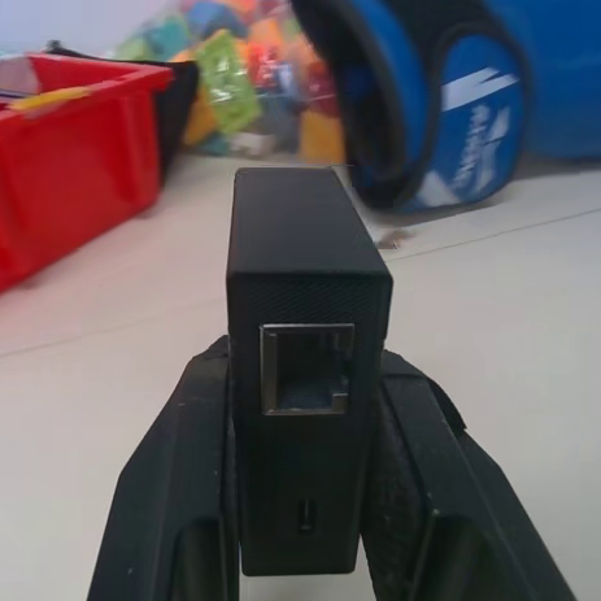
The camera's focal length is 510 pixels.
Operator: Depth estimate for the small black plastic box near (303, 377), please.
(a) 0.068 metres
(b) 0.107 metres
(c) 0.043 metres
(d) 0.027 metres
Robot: a
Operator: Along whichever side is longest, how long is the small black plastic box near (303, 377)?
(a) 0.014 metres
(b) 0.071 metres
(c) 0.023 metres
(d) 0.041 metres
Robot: b
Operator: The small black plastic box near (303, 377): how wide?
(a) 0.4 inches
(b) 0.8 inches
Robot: b
